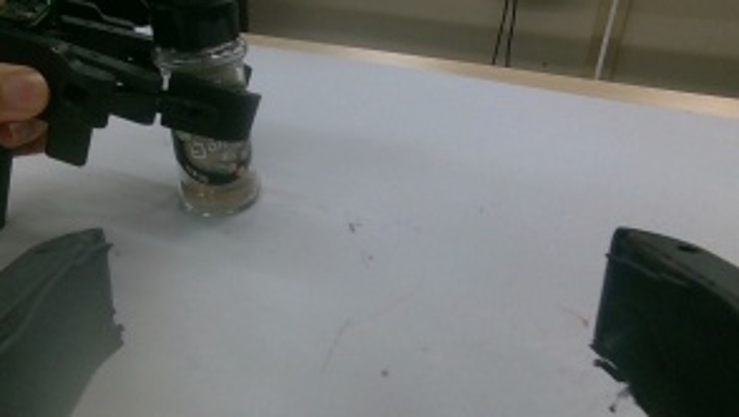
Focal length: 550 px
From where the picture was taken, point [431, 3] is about 1502 mm away.
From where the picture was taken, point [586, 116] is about 373 mm away.
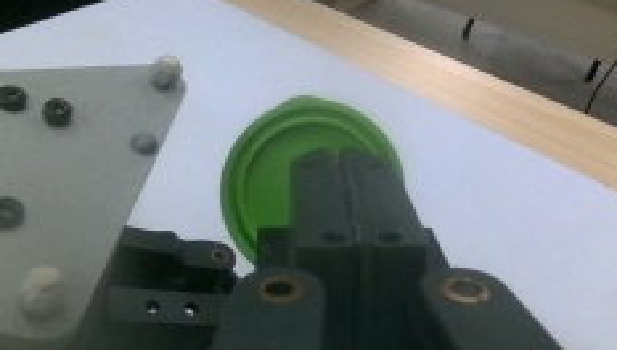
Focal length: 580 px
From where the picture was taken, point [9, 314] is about 61 mm away.
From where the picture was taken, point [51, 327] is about 62 mm away.
